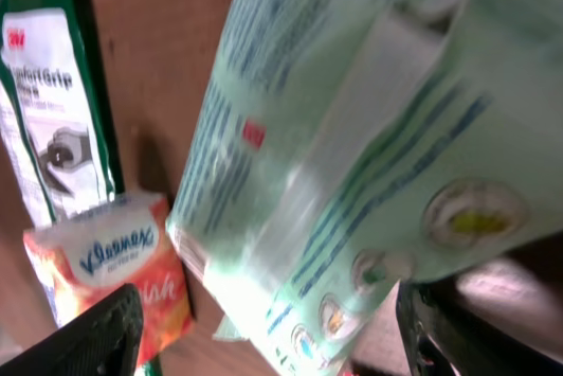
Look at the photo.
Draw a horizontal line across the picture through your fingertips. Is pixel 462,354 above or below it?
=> Pixel 462,354 appears below the fingertips in the picture.
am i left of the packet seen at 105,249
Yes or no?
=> no
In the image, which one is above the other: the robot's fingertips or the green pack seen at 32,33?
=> The green pack seen at 32,33 appears above the robot's fingertips in the image.
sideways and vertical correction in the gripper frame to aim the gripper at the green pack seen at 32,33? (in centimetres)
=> It's 10.5 cm to the left and 6.9 cm up.
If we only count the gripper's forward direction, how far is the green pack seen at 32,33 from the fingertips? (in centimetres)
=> Roughly 9.6 cm ahead of the tips.
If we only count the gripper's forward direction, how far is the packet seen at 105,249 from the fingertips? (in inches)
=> It's 1.4 in.
